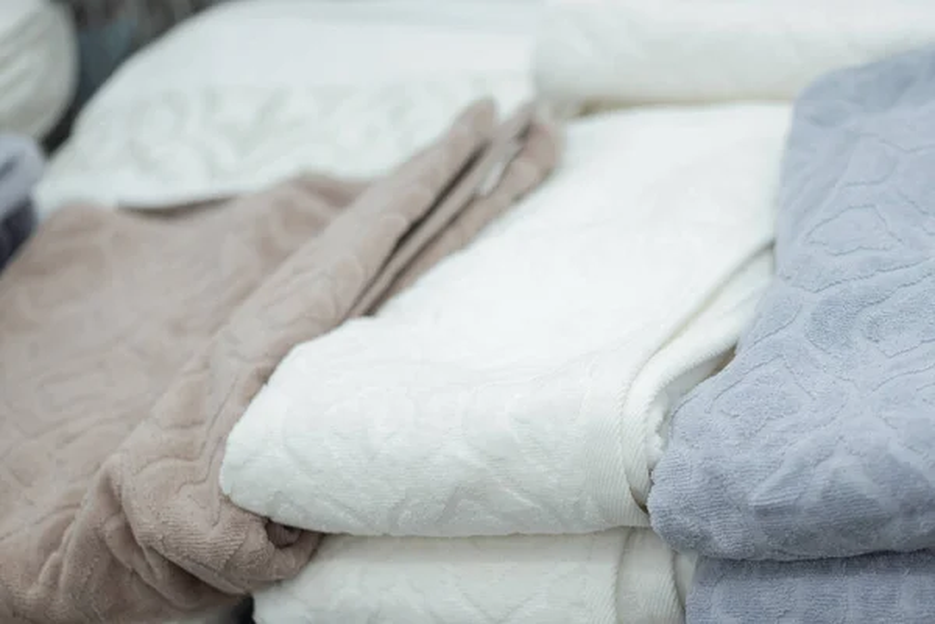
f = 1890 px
Of the pair the quilted towel near <530, 348> and the spot at <164, 351>, the one farther out is the spot at <164, 351>.
Of the spot at <200, 490> and the spot at <603, 195>, the one nearer the lens is the spot at <200, 490>.
The distance between the camera and the spot at <351, 395> comes out to one thousand ninety-nine millimetres.
The segment joining the quilted towel near <530, 348> and the spot at <164, 351> has a length of three hundred eight millimetres.
